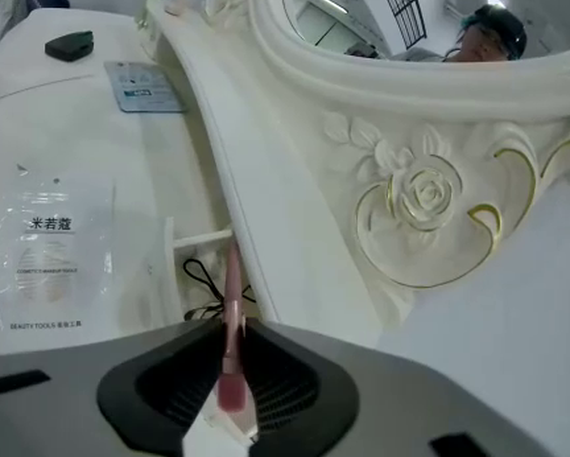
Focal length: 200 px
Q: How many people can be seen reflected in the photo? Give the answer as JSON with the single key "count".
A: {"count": 1}
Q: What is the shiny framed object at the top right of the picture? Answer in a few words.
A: A mirror
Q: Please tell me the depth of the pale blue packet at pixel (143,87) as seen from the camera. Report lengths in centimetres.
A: about 21.8 cm
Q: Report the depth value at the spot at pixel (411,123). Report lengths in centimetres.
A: about 16.6 cm
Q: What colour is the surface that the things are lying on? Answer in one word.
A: White
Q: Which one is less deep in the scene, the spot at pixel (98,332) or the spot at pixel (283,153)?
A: the spot at pixel (98,332)
